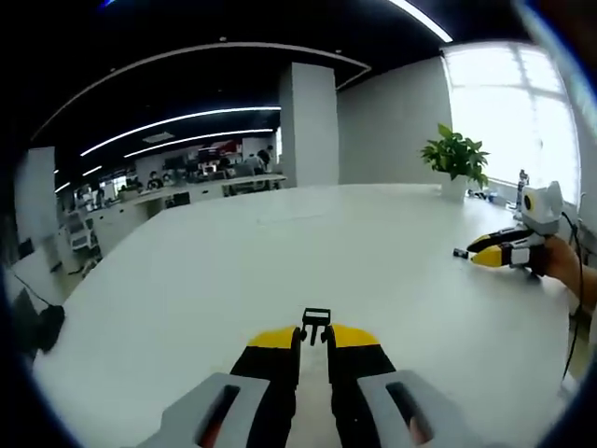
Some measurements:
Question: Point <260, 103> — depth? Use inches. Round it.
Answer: The camera is 156 in from point <260, 103>.

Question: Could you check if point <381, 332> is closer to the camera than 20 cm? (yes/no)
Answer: Yes.

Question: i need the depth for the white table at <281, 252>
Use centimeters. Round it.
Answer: 32 cm from the camera.

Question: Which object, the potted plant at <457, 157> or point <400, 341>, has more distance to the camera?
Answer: The potted plant at <457, 157> lies farther out.

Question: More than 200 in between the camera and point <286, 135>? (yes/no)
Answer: No.

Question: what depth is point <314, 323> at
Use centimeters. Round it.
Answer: Close to 13 cm.

